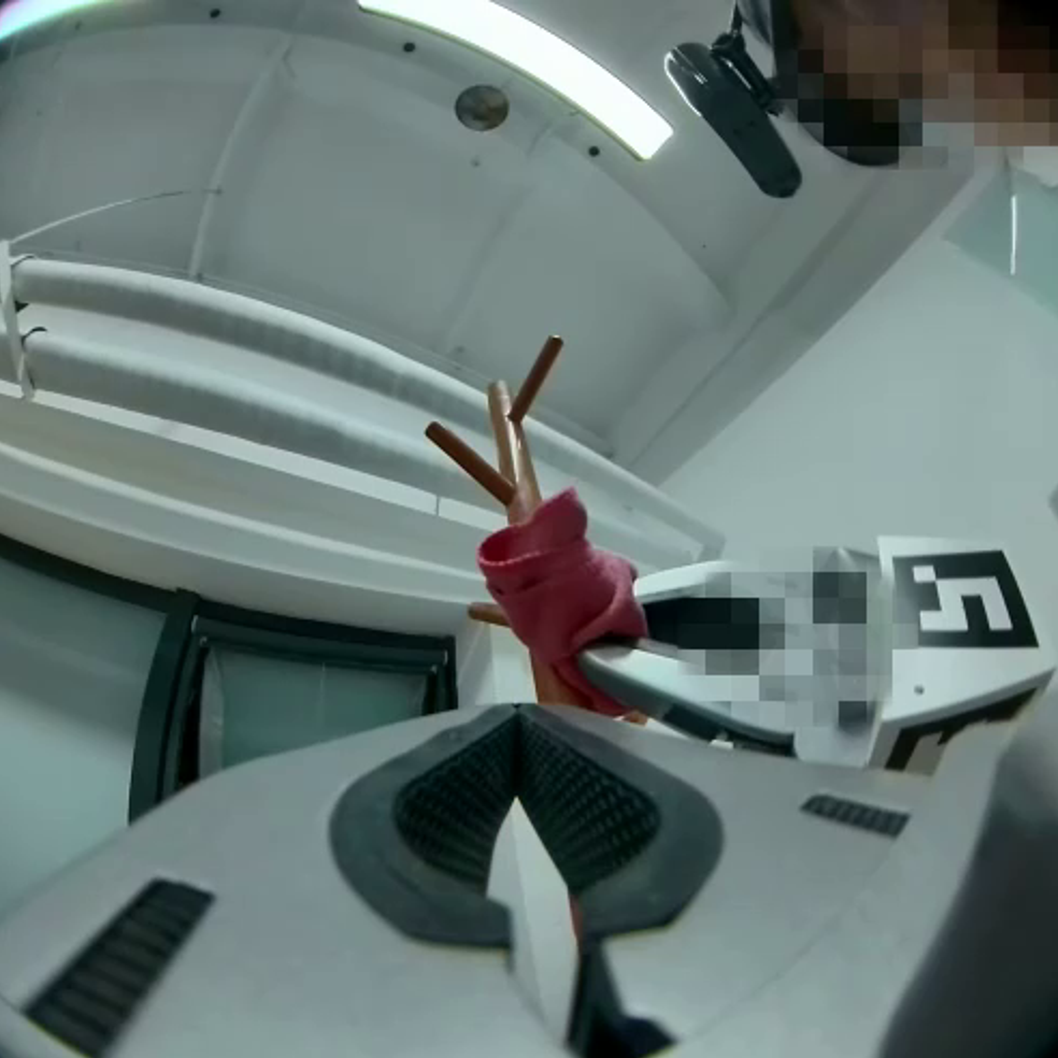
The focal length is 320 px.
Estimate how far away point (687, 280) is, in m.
1.361
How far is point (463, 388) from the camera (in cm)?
64.9
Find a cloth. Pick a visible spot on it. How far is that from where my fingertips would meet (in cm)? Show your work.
Where the fingertips would meet: at (532, 699), depth ~ 11.0 cm
Cloth: at (564, 594), depth ~ 13.2 cm
Forward = object depth - fingertip depth = 13.2 - 11.0 = 2.2 cm
Right of the fingertips ~ 1.5 cm
Down from the fingertips ~ -3.5 cm
Straight-line distance = sqrt(forward**2 + right**2 + down**2) = sqrt(2.2**2 + 1.5**2 + (-3.5)**2) = 4.4 cm
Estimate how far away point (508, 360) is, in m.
1.688
